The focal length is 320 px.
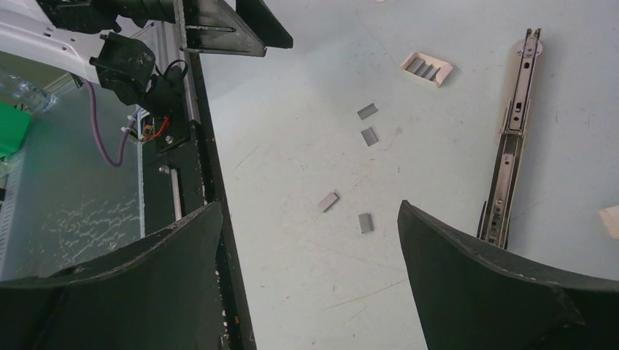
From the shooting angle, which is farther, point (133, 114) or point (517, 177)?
point (133, 114)

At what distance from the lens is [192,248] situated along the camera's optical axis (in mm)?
112

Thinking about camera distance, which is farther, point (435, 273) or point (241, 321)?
point (241, 321)

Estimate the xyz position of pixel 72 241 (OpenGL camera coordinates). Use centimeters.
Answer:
(-43.0, -12.0, -55.9)

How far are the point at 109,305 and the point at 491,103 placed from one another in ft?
1.415

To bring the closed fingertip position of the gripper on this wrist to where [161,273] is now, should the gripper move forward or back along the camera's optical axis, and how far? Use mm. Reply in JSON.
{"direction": "back", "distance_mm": 60}

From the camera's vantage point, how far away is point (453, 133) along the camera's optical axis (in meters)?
0.389

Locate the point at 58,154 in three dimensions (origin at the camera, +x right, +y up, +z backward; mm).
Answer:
(-558, 46, -685)

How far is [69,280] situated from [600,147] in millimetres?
442

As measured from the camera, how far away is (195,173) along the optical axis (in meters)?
0.517

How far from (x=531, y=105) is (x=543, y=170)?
8.3 cm

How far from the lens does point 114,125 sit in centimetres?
65.2

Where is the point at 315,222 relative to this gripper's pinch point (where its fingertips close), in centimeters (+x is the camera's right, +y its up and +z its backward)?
(0.6, -4.5, -26.0)

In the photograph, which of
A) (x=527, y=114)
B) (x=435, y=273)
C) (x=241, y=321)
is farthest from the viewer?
(x=241, y=321)

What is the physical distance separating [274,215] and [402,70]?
27.5 centimetres

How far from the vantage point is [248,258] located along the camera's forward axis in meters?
0.425

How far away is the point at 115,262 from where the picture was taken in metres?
0.080

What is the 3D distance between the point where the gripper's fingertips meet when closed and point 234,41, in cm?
24.1

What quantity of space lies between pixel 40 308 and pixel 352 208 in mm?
362

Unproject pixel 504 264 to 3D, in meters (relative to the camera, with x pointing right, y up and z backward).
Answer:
(0.048, -0.023, -0.079)

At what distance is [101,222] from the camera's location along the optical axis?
0.549m

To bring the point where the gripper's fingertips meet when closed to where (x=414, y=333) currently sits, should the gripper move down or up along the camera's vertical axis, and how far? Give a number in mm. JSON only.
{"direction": "down", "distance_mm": 146}

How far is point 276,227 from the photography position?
427 mm

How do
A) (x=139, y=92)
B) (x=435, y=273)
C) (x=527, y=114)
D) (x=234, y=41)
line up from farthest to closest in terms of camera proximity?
(x=139, y=92)
(x=527, y=114)
(x=234, y=41)
(x=435, y=273)

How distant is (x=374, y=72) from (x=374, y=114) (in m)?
0.075

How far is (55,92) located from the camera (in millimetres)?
806

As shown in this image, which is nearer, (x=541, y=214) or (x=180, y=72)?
(x=541, y=214)
